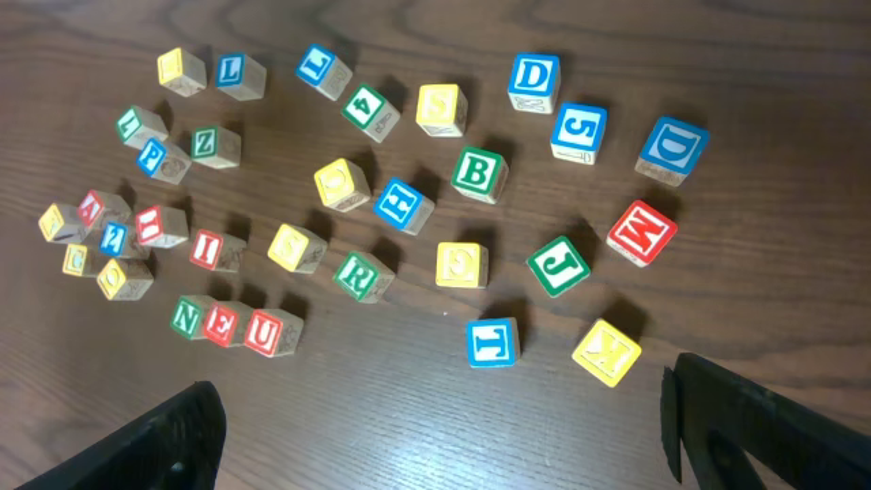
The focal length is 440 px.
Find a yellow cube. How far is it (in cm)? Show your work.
Location: (606, 354)
Opposite edges: (592, 372), (621, 333)
Size in the image = sqrt((621 - 592)^2 + (372 - 333)^2) = 49 px
Real size: about 3.0 cm
Distance from the camera = focal length * real size / size in the image = 440 * 3.0 / 49 = 26.9 cm
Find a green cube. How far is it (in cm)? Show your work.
Location: (479, 178)
Opposite edges: (472, 197), (487, 152)
Size in the image = sqrt((487 - 472)^2 + (197 - 152)^2) = 47 px
Real size: about 3.3 cm
Distance from the camera = focal length * real size / size in the image = 440 * 3.3 / 47 = 30.9 cm
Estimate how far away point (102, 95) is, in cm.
49.8
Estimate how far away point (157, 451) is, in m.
0.074
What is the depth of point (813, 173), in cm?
26.9
